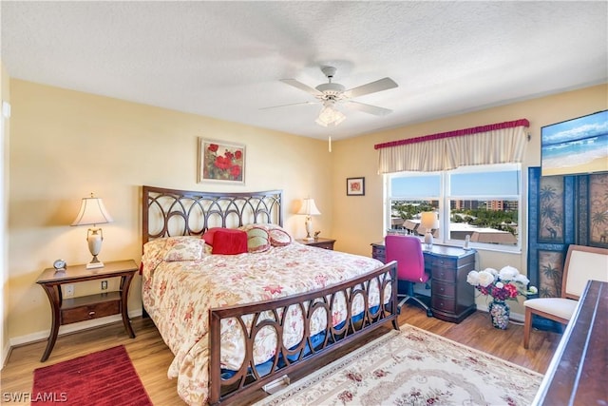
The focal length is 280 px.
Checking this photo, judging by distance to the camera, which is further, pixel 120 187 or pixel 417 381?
pixel 120 187

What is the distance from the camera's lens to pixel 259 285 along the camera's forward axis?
84.2 inches

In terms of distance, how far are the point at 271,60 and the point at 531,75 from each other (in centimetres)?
247

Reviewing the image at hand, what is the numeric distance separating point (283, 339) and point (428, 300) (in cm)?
263

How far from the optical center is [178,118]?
146 inches

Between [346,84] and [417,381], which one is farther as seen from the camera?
[346,84]

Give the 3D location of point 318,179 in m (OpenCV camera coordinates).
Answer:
(0.29, -0.46, 5.40)

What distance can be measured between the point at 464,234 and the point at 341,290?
2456 mm

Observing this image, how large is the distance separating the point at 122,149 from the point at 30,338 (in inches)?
84.3

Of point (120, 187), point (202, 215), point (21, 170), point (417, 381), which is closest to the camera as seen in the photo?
point (417, 381)

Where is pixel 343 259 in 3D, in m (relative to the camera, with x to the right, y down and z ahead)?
(0.44, 0.62, 3.07)

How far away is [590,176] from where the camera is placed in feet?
9.06

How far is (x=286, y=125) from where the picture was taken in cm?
439

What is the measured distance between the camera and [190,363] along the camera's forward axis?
1755mm

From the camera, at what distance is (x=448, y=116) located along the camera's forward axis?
12.8 feet

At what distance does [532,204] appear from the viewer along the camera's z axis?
3047 mm

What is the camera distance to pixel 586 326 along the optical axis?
3.79ft

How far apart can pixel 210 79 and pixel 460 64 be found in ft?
7.60

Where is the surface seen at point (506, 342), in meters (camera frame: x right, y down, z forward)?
(2.03, 1.40, 2.76)

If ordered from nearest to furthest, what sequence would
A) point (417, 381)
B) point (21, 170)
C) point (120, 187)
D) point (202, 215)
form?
point (417, 381), point (21, 170), point (120, 187), point (202, 215)

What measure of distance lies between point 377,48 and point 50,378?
3.66 meters

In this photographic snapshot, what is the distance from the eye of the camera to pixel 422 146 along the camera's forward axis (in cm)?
412
